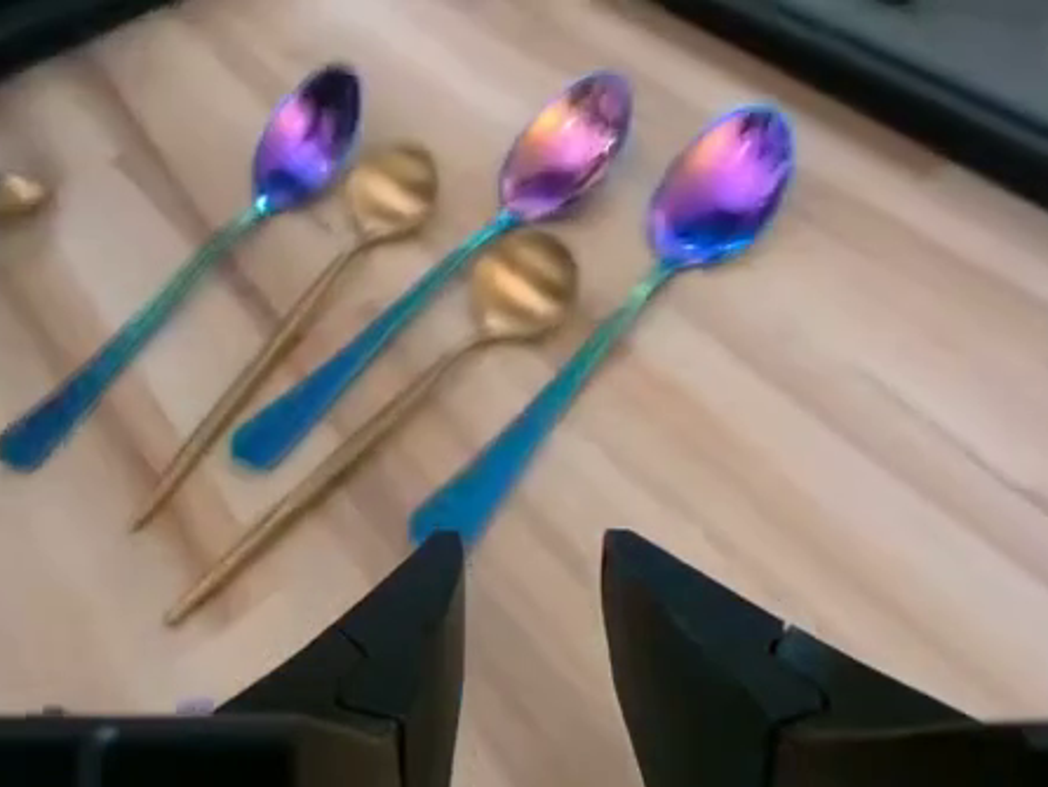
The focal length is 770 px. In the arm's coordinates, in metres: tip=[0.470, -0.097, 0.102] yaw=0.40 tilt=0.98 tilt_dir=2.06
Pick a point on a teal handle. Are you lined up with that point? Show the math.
Teal handle: pixel (31, 438)
Spot straight below the gripper: (561, 739)
Error right in the picture ≈ -0.178 m
Error up in the picture ≈ 0.100 m
Picture right, in the arm's axes = (cos(yaw), sin(yaw)) = (cos(0.40), sin(0.40)) = (0.921, 0.389)
Picture up, in the arm's axes = (-sin(yaw), cos(yaw)) = (-0.389, 0.921)
Move = error right × picture right + error up × picture up = -0.178 × (0.921, 0.389) + 0.100 × (-0.389, 0.921) = (-0.203, 0.023) m
New position = tip + move = (0.470, -0.097) + (-0.203, 0.023) = (0.267, -0.074) m
Distance to move = √((-0.203)² + 0.023²) = 0.204 m
Lined up (within 0.02 m)? 0.204 ≥ 0.02, so no
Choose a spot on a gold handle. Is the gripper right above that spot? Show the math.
Gold handle: pixel (301, 313)
Spot straight below the gripper: (561, 739)
Error right in the picture ≈ -0.088 m
Error up in the picture ≈ 0.150 m
Picture right, in the arm's axes = (cos(yaw), sin(yaw)) = (cos(0.40), sin(0.40)) = (0.921, 0.389)
Picture up, in the arm's axes = (-sin(yaw), cos(yaw)) = (-0.389, 0.921)
Move = error right × picture right + error up × picture up = -0.088 × (0.921, 0.389) + 0.150 × (-0.389, 0.921) = (-0.139, 0.104) m
New position = tip + move = (0.470, -0.097) + (-0.139, 0.104) = (0.331, 0.007) m
Distance to move = √((-0.139)² + 0.104²) = 0.174 m
Lined up (within 0.02 m)? 0.174 ≥ 0.02, so no
